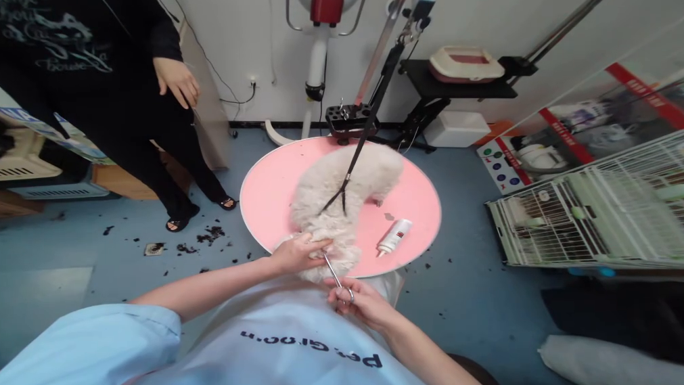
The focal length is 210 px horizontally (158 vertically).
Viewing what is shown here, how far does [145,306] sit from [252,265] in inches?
6.61

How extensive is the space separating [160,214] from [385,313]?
5.920 ft

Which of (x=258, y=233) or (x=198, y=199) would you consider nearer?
(x=258, y=233)

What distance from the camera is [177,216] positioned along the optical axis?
1.291 m

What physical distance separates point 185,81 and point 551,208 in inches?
90.59

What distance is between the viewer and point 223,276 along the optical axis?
318 mm

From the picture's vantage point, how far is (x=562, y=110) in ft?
6.096

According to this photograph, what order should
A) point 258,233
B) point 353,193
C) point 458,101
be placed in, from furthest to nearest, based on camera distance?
point 458,101, point 258,233, point 353,193

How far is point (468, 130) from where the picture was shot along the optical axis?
2.149m

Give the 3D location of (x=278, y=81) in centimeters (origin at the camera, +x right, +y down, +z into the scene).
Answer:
(-45.7, -102.6, 154.7)

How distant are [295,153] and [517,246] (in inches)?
74.73

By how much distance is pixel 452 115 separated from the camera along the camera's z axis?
2071 mm

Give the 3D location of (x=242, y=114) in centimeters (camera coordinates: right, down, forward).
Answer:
(-80.6, -83.2, 169.6)

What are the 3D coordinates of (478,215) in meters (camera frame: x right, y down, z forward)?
(1.208, 0.283, 2.112)

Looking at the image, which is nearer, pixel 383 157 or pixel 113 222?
pixel 383 157

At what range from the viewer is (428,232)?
787mm

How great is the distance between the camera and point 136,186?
4.434 ft

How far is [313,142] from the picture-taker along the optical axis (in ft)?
2.973

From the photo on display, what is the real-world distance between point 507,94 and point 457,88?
0.303 metres

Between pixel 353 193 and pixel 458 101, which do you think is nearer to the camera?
pixel 353 193

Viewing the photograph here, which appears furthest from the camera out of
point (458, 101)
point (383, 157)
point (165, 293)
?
point (458, 101)

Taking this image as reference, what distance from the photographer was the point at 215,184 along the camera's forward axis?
1.306 meters

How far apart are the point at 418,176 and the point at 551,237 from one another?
6.246 ft
